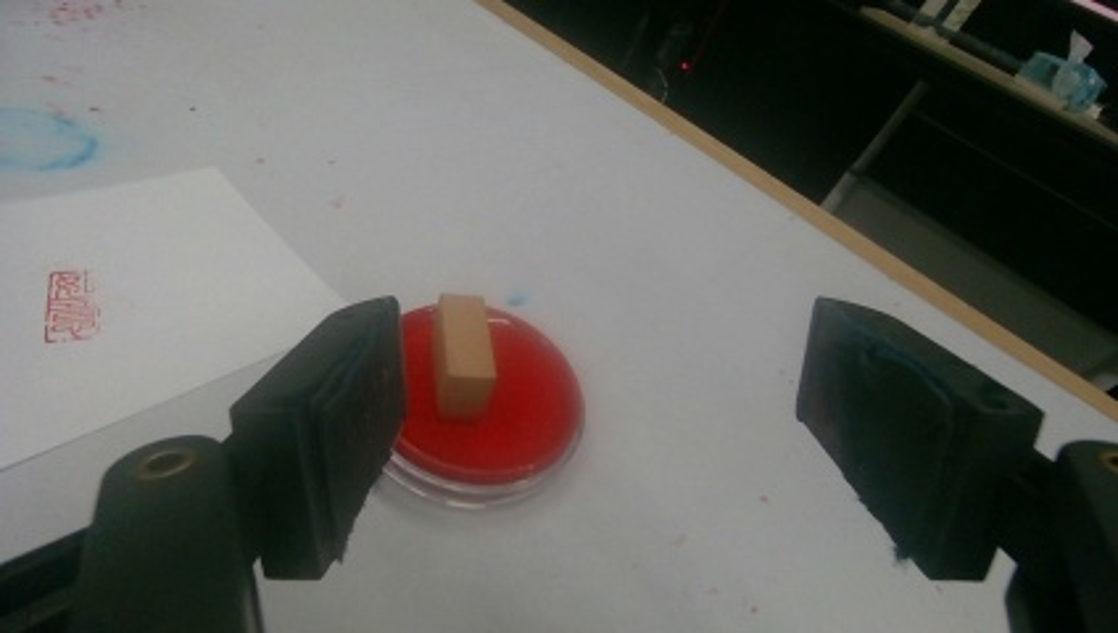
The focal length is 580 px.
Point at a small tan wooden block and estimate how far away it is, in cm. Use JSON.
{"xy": [462, 341], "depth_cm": 17.5}
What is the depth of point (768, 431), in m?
0.250
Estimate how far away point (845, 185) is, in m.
1.559
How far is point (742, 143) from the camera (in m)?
1.775
